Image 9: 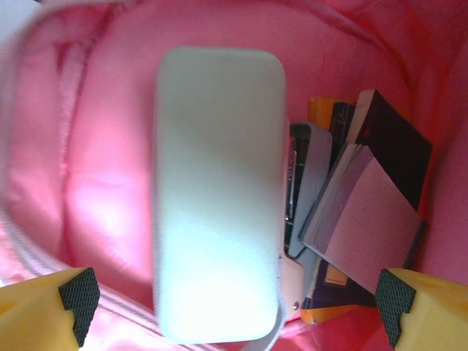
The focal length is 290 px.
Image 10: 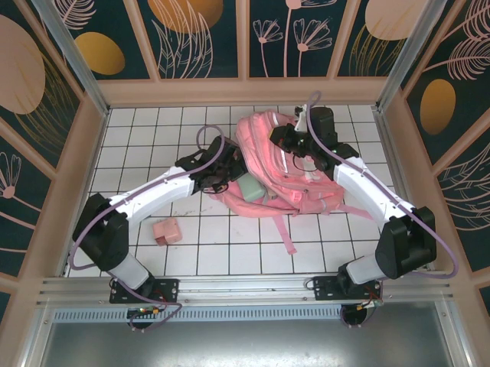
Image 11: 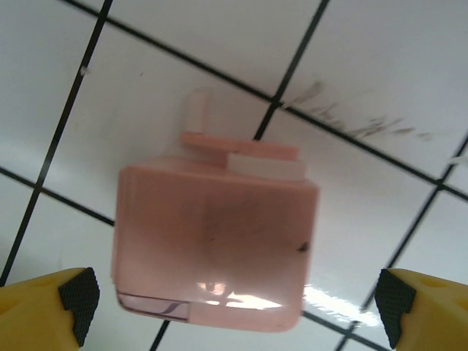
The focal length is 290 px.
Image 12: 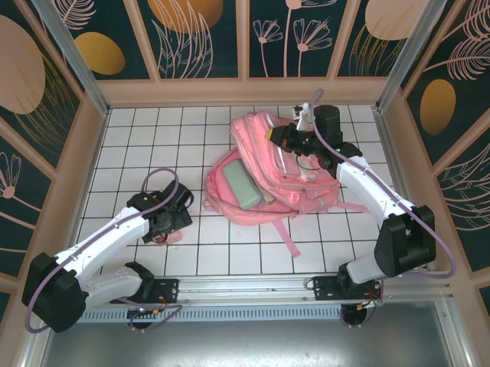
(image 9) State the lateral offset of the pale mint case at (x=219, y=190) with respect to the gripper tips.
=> Left by 0.01 m
